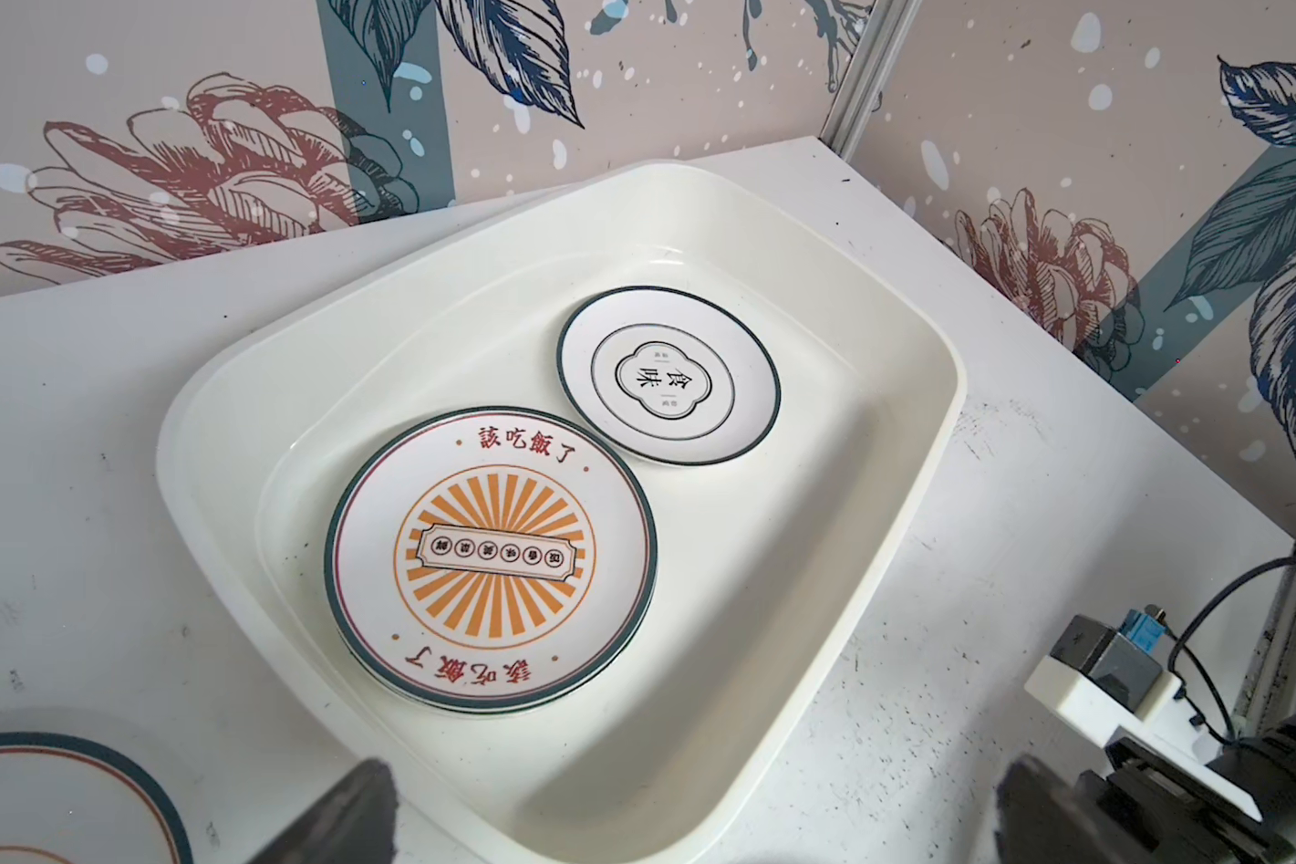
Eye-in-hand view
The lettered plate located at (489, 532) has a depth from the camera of 37 centimetres.
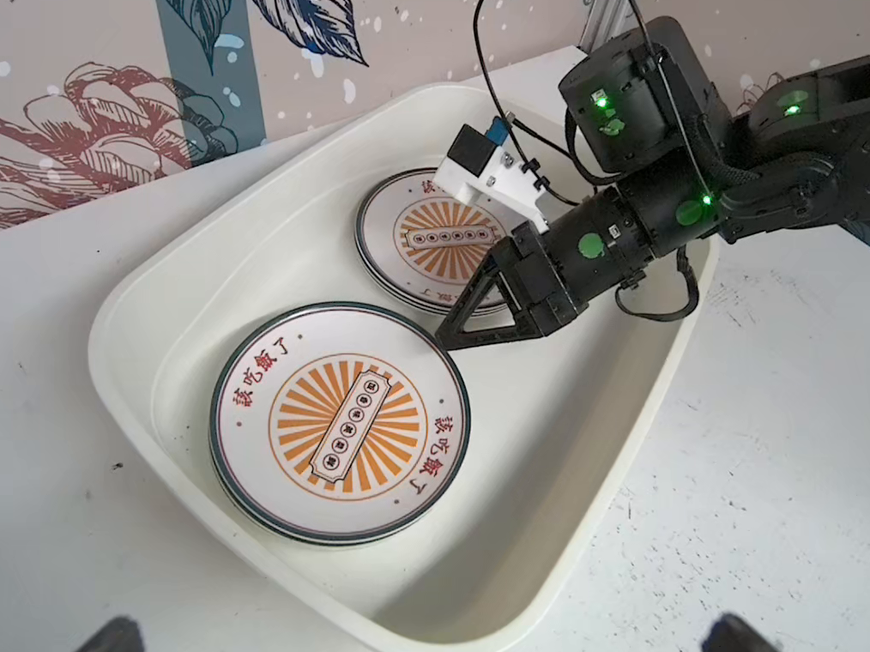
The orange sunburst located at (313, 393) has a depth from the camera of 43 centimetres.
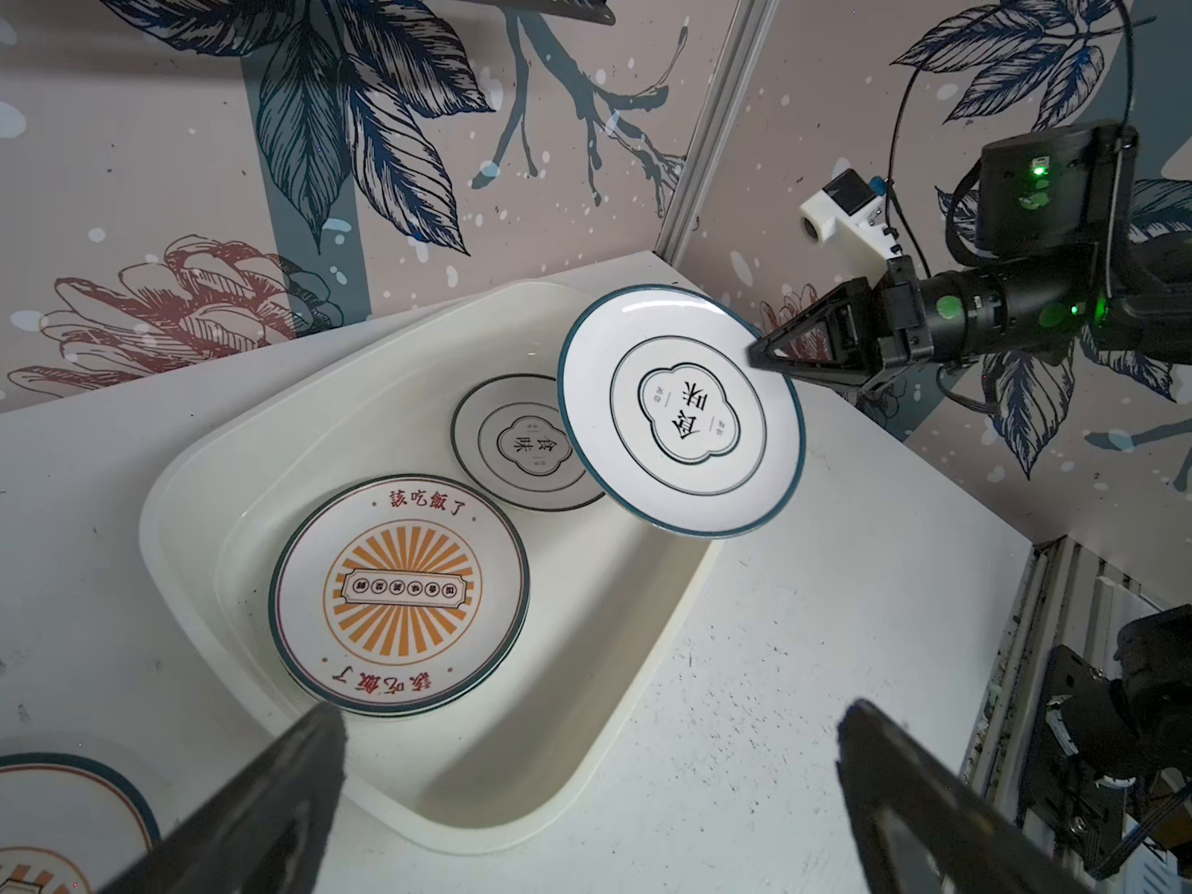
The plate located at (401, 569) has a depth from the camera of 39 centimetres.
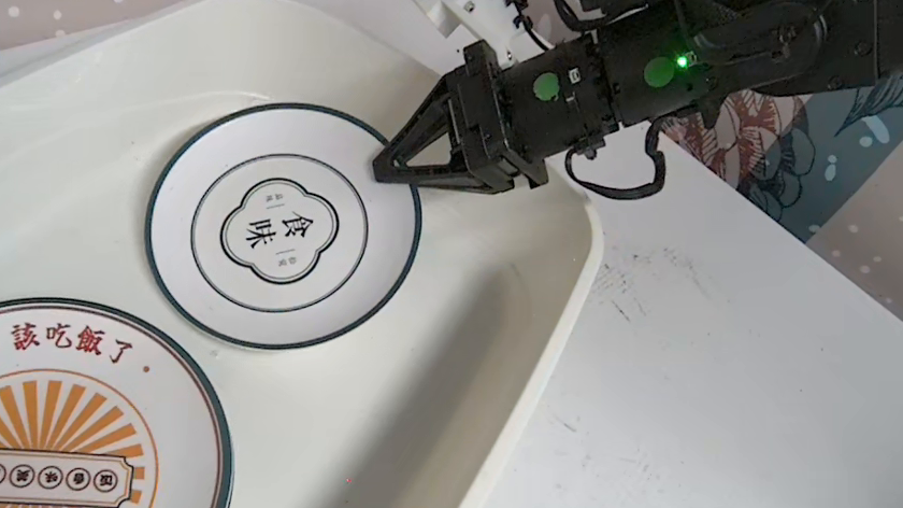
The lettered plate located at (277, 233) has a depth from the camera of 50 centimetres.
